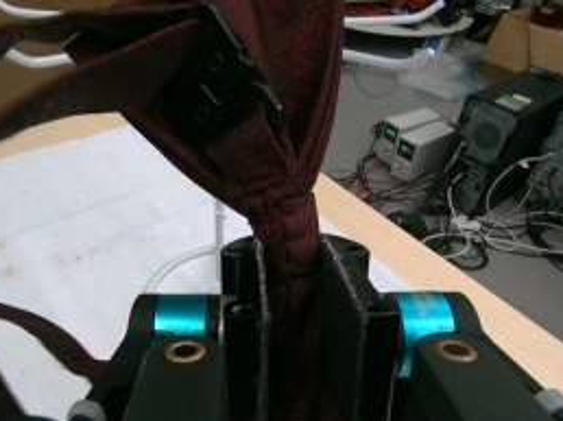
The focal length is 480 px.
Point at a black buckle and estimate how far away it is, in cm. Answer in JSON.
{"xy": [214, 88], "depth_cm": 9.7}
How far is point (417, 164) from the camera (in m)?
1.579
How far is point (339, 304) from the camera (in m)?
0.090
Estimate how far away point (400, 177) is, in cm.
162.9
